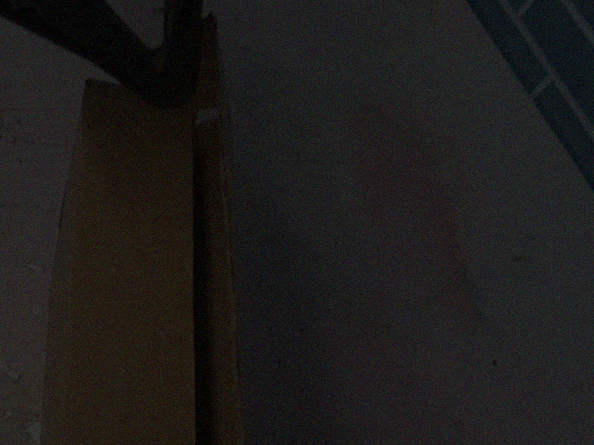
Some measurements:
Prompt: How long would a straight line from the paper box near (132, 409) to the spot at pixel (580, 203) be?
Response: approx. 19 inches

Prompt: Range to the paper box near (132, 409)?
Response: approx. 6 inches

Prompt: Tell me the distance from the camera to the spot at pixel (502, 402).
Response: approx. 16 inches

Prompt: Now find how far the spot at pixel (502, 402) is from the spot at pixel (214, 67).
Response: approx. 12 inches

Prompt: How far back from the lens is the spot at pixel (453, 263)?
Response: approx. 18 inches

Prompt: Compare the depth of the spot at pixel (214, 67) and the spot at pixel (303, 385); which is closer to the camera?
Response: the spot at pixel (214, 67)

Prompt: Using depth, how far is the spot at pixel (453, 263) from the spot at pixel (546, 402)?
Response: approx. 4 inches

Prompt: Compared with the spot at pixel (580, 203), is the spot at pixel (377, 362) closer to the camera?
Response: yes

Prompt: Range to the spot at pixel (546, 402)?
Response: approx. 16 inches

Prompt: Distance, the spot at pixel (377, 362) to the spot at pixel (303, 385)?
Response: approx. 2 inches

